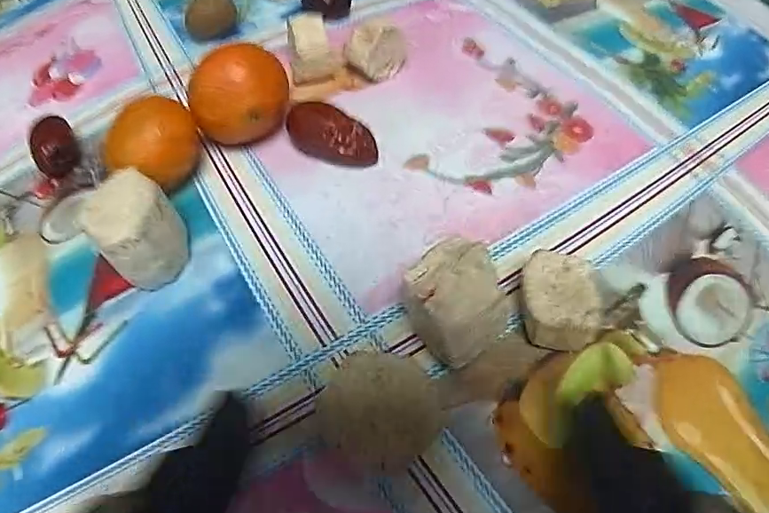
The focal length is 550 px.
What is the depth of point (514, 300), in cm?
13.7
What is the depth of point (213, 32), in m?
0.20
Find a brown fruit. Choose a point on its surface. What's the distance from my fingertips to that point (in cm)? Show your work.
Where the fingertips would meet: pixel (412, 397), depth ≈ 13.1 cm
Brown fruit: pixel (329, 135), depth ≈ 15.7 cm
Forward = object depth - fingertip depth = 15.7 - 13.1 = 2.6 cm
Right of the fingertips ≈ -2.5 cm
Down from the fingertips ≈ -7.0 cm
Distance = √(forward² + right² + down²) = √(2.6² + (-2.5)² + (-7.0)²) = 7.9 cm
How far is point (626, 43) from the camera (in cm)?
21.3
